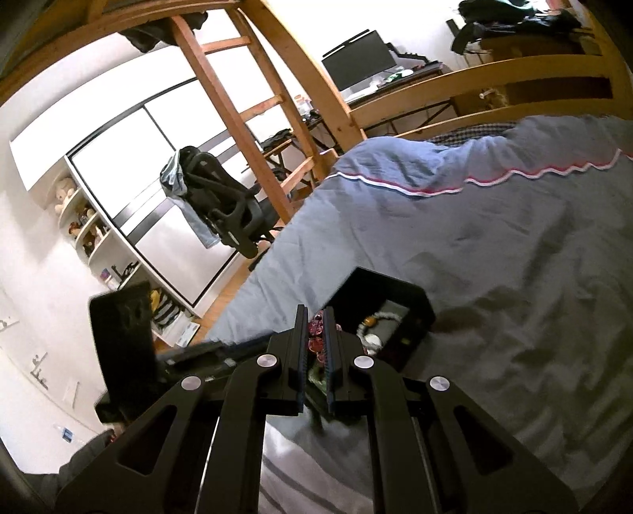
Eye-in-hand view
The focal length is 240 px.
1. Of the two, the point at [433, 189] and the point at [117, 240], which one is farther back?
[1] the point at [433, 189]
[2] the point at [117, 240]
2
2. camera to the point at [406, 277] distance pls
[1] 205 mm
[2] 72 mm
[3] 344 mm
[4] 122 mm
3
3. Depth estimate for the point at [215, 389], please.
[1] 69 mm
[2] 16 mm
[3] 33 mm
1
